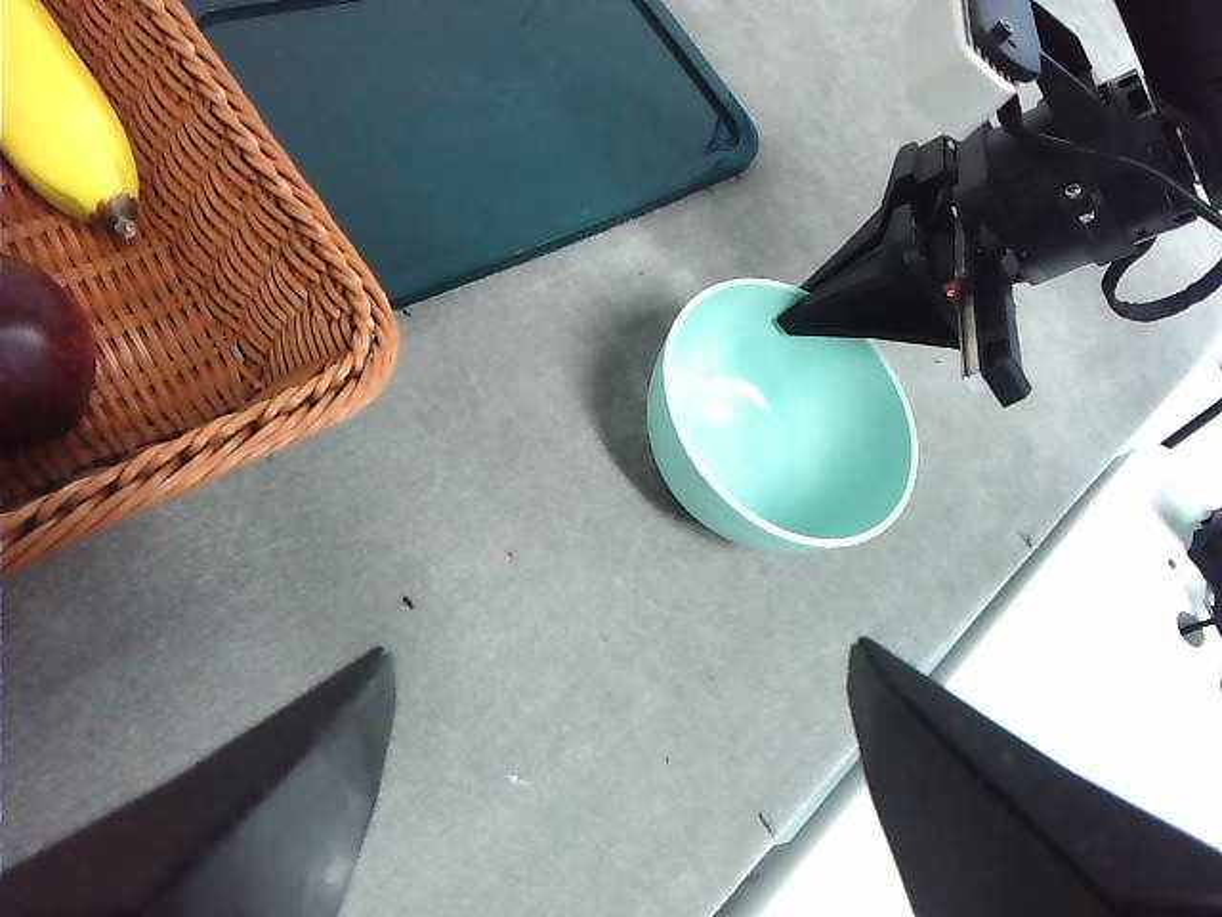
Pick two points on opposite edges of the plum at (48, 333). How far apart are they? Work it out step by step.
Actual size ≈ 4.7 cm
Opposite edges: (48, 276), (48, 440)
Size in pixels = 440 - 276 = 164 px
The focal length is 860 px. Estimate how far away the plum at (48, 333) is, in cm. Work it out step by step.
Distance from the camera = focal length * actual size / size in pixels = 860 * 4.7 / 164 = 24.6 cm
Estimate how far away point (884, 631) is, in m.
0.40
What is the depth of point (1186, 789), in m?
0.43
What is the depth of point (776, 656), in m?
0.37
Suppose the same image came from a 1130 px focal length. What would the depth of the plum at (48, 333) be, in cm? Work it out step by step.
Distance from the camera = focal length * actual size / size in pixels = 1130 * 4.7 / 164 = 32.4 cm
